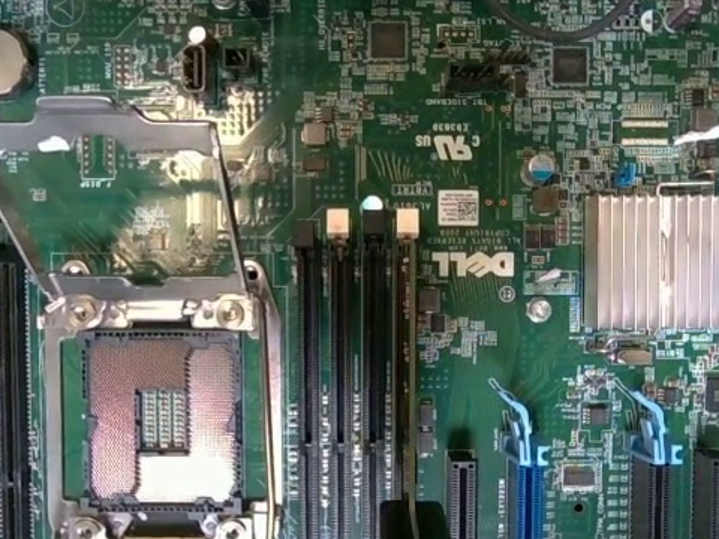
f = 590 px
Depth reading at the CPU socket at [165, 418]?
7.5 inches

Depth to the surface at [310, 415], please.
7.4 inches

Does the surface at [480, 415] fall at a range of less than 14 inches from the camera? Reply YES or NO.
YES

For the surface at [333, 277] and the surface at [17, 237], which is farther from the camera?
the surface at [333, 277]

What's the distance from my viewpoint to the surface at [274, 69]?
7.6 inches

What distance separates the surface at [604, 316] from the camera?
7.1 inches

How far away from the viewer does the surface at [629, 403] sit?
7.5 inches

